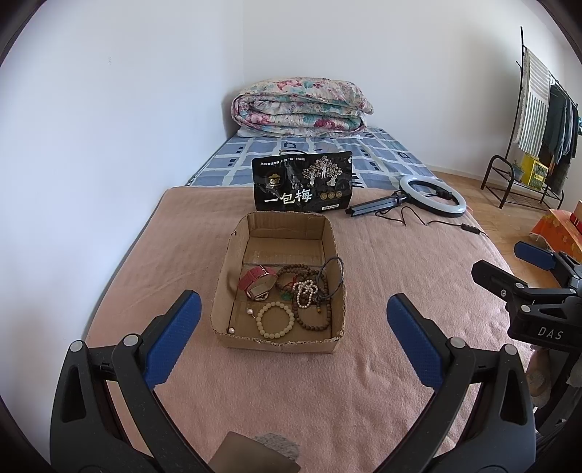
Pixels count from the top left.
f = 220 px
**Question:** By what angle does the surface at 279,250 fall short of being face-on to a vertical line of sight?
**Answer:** approx. 4 deg

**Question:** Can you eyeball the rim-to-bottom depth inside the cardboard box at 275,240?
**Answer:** approx. 6.0 centimetres

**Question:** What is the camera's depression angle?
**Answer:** approx. 41 deg

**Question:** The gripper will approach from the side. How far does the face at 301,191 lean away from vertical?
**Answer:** approx. 15 deg

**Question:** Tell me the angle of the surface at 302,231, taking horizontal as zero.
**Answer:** approx. 82 deg

